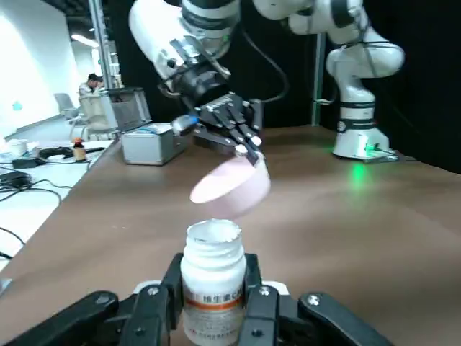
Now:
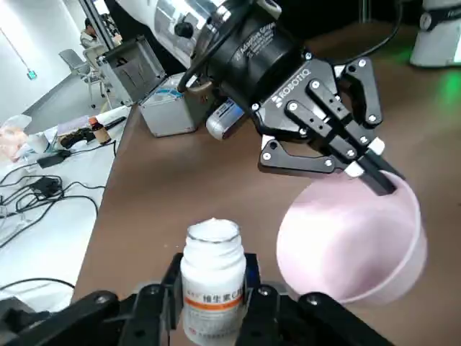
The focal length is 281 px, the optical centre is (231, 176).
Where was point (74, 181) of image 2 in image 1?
[44, 179]
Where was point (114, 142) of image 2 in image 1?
[89, 161]
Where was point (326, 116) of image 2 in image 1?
[233, 120]
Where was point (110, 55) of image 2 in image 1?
[112, 92]
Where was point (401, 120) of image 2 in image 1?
[314, 182]
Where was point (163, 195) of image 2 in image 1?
[122, 198]
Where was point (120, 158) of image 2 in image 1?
[92, 171]
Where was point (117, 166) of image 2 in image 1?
[87, 176]
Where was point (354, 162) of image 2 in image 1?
[241, 144]
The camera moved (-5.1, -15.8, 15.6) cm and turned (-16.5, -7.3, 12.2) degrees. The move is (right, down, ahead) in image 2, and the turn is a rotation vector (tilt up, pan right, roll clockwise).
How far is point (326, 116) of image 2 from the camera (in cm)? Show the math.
Match in image 1: (233, 120)
Lens distortion: small
Corrected for the turn = (233, 120) rotated by (16.5, 7.3, -12.2) degrees = (249, 25)
Parallax in y = 25 - 116 = -91 px
Pixels from centre = 25 - 176 = -151 px
Depth = (focal length * move down - pixels from centre * move ahead) / parallax = (281 * (-15.8) - (-151) * 15.6) / (-91) = (-4439.8 - (-2355.6)) / (-91) = -2084.2 / (-91) = 22.9 cm
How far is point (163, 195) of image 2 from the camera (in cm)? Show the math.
Match in image 1: (122, 198)
Lens distortion: small
Corrected for the turn = (122, 198) rotated by (16.5, 7.3, -12.2) degrees = (159, 136)
Parallax in y = 136 - 195 = -59 px
Pixels from centre = 136 - 176 = -40 px
Depth = (focal length * move down - pixels from centre * move ahead) / parallax = (281 * (-15.8) - (-40) * 15.6) / (-59) = (-4439.8 - (-624)) / (-59) = -3815.8 / (-59) = 64.7 cm
